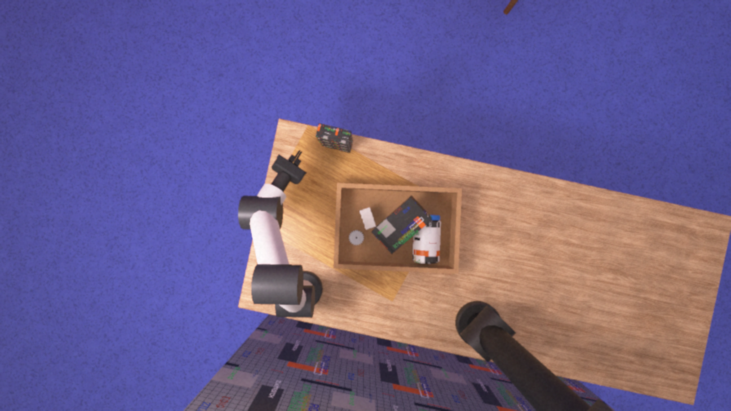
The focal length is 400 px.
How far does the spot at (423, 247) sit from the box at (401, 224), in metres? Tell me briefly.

Estimated: 0.10 meters.

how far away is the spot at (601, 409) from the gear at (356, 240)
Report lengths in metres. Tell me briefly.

Close to 0.77 meters.

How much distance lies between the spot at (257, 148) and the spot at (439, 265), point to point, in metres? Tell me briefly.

I'd say 1.10 meters.

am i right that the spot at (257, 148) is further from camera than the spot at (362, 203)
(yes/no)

Yes.

